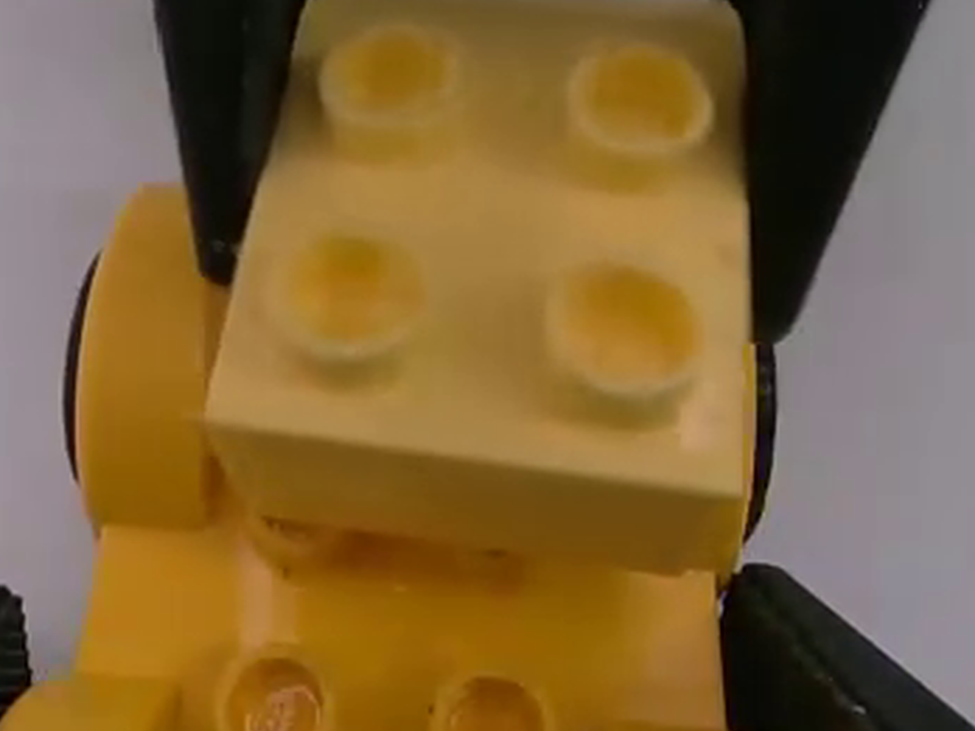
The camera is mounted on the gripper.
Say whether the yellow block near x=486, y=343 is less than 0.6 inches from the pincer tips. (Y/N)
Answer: N.
